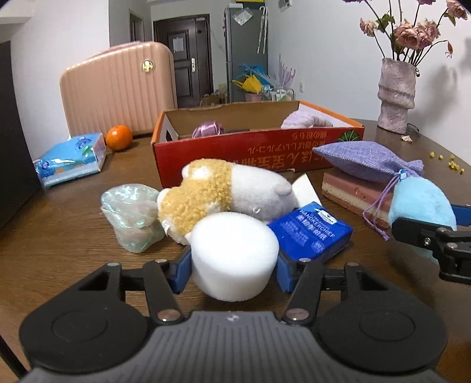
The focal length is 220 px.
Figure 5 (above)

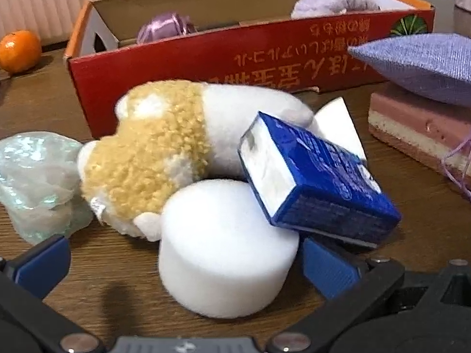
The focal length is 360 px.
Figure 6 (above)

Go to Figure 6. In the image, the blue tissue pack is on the right.
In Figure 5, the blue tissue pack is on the left.
